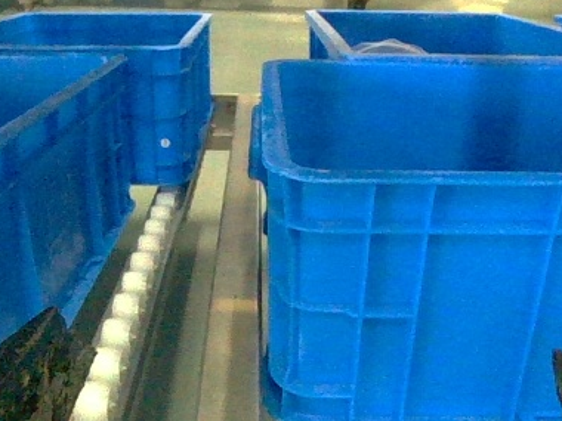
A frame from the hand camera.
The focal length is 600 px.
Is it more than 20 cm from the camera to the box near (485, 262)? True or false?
true
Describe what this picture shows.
Several open blue plastic crates stand on a metal surface, with a row of small white rollers running between them on the left.
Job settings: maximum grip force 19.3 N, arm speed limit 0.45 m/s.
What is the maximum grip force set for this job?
The maximum grip force is set to 19.3 N.
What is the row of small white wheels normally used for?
Helping items slide or roll along
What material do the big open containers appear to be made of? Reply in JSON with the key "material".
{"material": "plastic"}
